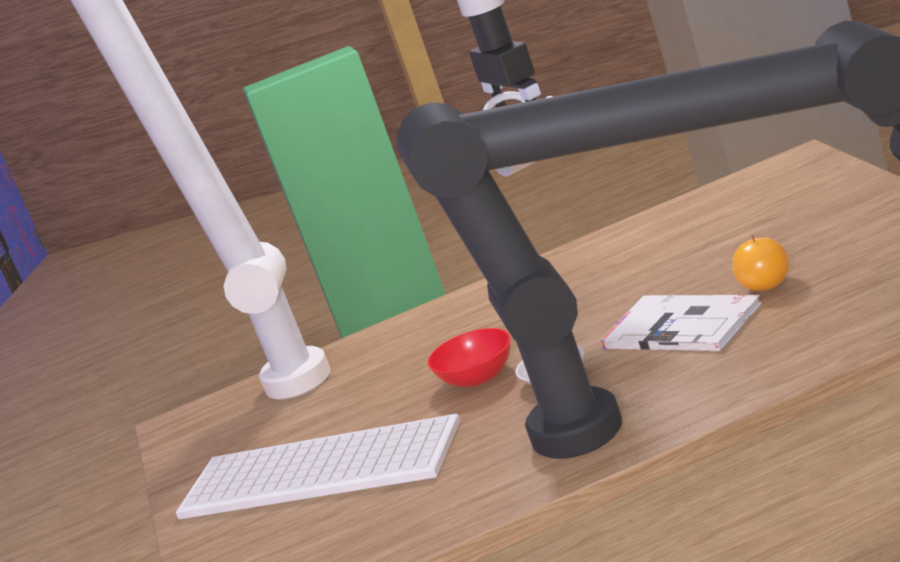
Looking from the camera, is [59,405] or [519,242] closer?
[519,242]

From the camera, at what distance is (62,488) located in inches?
146.18

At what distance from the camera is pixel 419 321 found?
2.338 meters

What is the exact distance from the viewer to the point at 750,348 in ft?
6.316

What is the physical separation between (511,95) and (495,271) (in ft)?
1.446

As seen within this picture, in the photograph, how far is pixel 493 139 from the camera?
1.693m

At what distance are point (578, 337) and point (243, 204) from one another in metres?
3.361

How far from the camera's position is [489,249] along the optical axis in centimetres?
174.3

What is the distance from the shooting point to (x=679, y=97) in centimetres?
168.3

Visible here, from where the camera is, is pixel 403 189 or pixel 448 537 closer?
pixel 448 537

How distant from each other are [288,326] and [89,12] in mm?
509

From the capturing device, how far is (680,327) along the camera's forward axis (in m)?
2.011

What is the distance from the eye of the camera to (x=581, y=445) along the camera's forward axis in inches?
71.41

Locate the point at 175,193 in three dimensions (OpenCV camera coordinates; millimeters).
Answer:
(-940, -300, 5390)

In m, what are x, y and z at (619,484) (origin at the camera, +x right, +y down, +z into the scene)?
(0.190, 0.228, 1.766)

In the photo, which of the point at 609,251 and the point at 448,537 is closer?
the point at 448,537

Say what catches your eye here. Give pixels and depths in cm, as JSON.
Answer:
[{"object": "bowl", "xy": [471, 357], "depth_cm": 213.3}]

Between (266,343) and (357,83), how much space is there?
39.99 inches
